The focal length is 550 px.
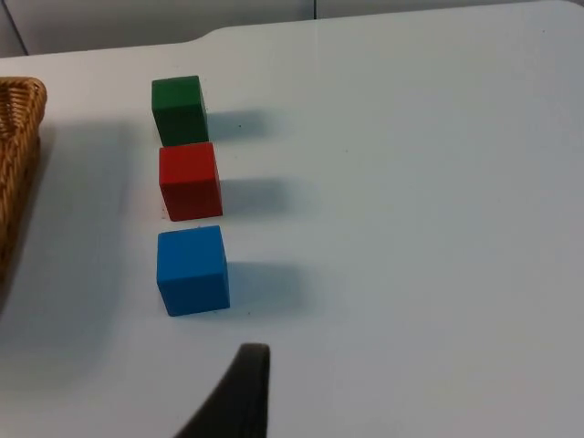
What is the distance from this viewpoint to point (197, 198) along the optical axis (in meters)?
0.494

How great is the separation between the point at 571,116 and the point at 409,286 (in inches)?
11.30

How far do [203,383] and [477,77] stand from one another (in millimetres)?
459

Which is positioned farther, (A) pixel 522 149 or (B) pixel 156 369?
(A) pixel 522 149

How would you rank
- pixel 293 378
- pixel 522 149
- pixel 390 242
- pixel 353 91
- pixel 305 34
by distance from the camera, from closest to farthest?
pixel 293 378 → pixel 390 242 → pixel 522 149 → pixel 353 91 → pixel 305 34

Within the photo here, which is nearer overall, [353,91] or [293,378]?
[293,378]

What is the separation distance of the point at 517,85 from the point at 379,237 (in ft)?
0.902

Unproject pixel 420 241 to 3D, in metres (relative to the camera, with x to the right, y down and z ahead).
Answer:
(0.113, 0.006, 0.486)

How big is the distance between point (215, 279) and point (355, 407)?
13.6 cm

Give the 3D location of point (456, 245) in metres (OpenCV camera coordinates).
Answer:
(0.143, 0.009, 0.481)

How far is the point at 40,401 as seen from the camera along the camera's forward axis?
1.332 feet

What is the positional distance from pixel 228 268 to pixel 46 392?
0.166 meters

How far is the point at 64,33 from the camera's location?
0.789m

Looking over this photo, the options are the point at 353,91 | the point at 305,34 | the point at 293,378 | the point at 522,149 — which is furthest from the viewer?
the point at 305,34

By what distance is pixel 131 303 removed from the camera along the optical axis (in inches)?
18.02

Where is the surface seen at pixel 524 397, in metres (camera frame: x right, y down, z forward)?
(0.162, 0.113, 0.391)

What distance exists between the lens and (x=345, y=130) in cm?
58.6

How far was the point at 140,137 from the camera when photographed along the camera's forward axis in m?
0.594

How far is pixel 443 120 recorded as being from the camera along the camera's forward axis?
1.932 ft

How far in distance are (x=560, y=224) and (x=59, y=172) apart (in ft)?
1.563

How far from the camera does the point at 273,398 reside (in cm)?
39.9

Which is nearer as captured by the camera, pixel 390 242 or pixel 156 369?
pixel 156 369

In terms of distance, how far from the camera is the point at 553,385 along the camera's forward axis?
39.6 centimetres
